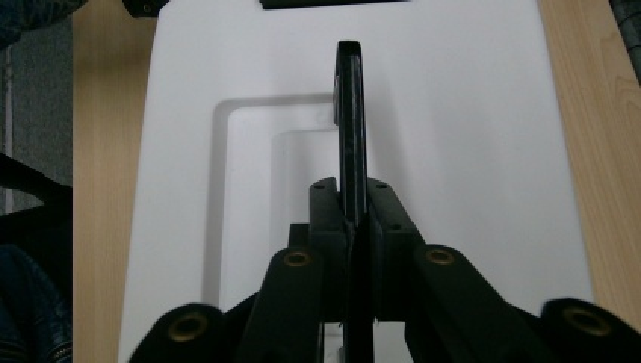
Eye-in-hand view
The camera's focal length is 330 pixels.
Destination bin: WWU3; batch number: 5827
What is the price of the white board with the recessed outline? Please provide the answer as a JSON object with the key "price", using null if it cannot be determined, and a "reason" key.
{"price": null, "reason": "The price cannot be determined from the photo."}
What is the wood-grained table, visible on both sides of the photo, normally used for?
Placing items or working on
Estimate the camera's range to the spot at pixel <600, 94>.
34.4 cm.
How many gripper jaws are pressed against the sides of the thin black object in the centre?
There are two gripper jaws.
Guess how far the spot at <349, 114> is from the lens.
9.8 cm.
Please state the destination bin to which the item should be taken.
WWU3
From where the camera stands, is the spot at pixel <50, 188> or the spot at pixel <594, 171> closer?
The spot at pixel <594, 171>.
